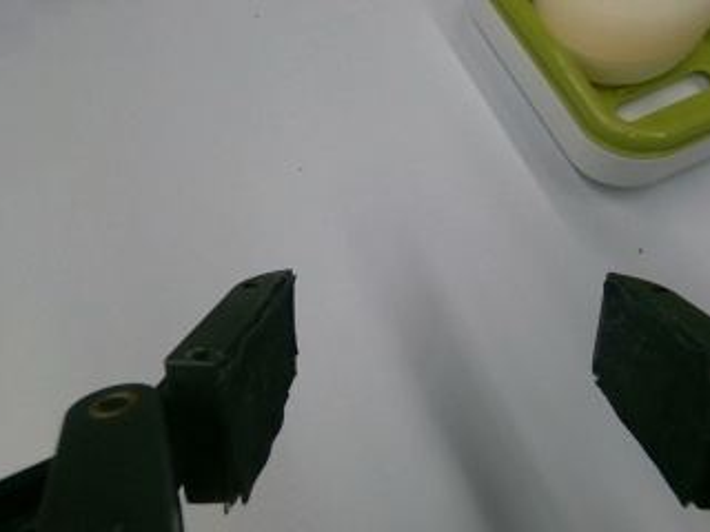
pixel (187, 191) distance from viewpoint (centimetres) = 21.6
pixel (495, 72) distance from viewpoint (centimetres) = 20.4
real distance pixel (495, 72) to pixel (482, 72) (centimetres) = 0.6
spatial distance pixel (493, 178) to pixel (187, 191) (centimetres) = 13.0
